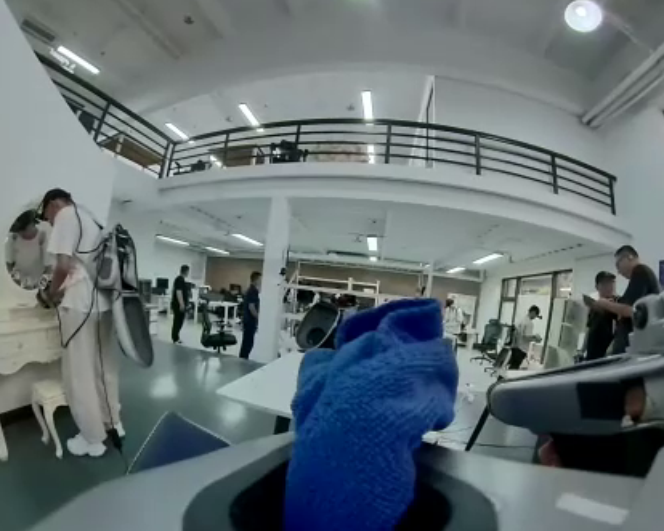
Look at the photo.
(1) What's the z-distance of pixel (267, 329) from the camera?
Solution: approximately 304.0 cm
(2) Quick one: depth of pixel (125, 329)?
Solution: approximately 101.8 cm
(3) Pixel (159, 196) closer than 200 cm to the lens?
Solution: no
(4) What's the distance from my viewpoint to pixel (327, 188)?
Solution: approximately 310.3 cm
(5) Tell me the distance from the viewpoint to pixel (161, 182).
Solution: approximately 355.8 cm
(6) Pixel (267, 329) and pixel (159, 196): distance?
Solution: approximately 294.4 cm
